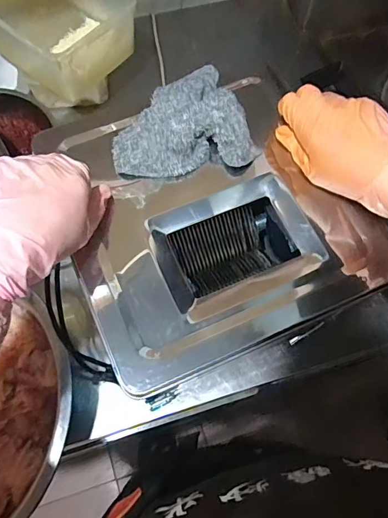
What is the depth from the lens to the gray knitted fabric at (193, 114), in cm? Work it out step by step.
Edges: (112, 158), (245, 110)
Actual size across the line of sight ≈ 13.8 cm
Size in the image = √((245 - 112)² + (158 - 110)²) = 141 px
Focal length ≈ 420 px
Distance from the camera = focal length · actual size / size in the image = 420 · 13.8 / 141 = 41.1 cm
